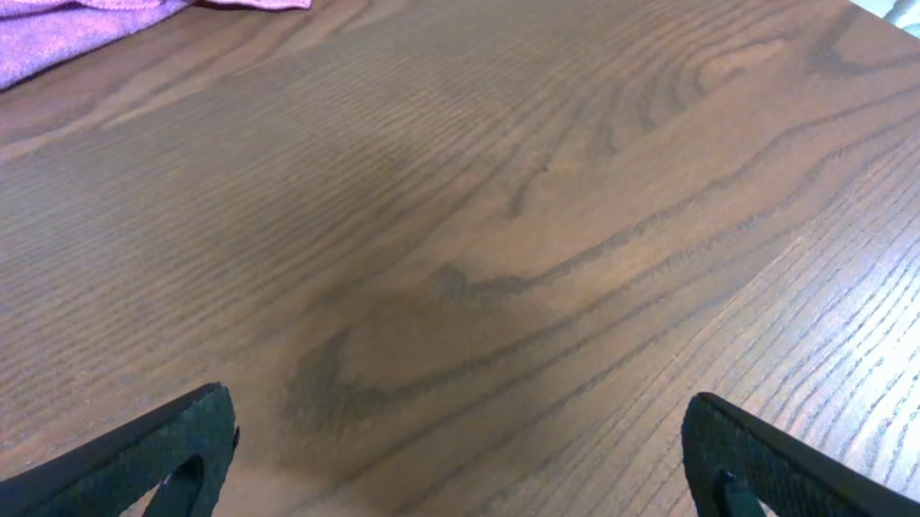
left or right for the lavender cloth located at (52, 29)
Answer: Left
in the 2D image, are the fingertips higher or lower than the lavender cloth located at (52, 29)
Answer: Lower
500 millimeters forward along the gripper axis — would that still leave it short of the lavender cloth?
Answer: No
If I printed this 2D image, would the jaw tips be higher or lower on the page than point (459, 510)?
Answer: Higher
